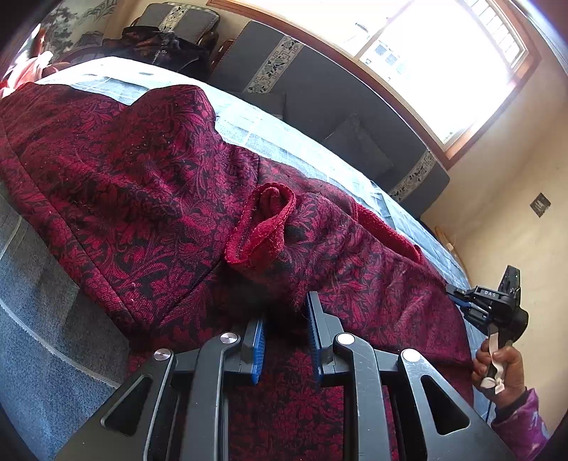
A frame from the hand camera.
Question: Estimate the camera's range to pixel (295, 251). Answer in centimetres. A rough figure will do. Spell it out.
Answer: Twelve centimetres

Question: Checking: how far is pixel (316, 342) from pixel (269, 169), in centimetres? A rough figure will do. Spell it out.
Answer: Fifteen centimetres

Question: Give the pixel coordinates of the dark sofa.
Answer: (337, 117)

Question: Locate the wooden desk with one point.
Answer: Not in frame

